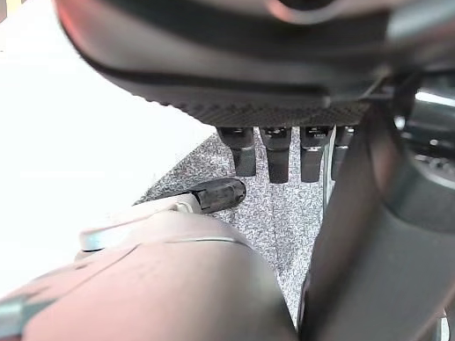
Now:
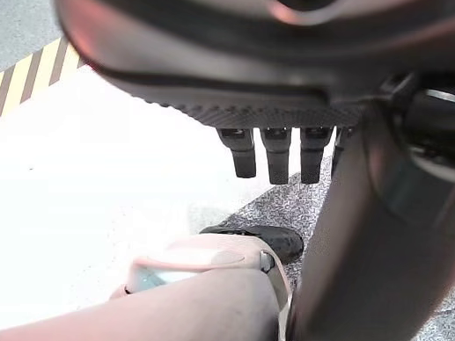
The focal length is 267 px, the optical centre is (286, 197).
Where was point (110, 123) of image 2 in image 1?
[1, 119]
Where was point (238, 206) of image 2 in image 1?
[153, 180]
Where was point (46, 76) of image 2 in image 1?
out of view
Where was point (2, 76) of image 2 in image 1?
out of view
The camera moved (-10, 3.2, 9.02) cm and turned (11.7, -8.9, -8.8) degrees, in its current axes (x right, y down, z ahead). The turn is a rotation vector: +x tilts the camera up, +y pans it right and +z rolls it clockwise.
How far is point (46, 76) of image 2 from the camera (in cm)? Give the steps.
In image 1: out of view, so can't triangulate
Depth ≈ 53.1 cm
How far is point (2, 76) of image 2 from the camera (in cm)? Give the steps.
In image 1: out of view, so can't triangulate
Depth ≈ 52.2 cm
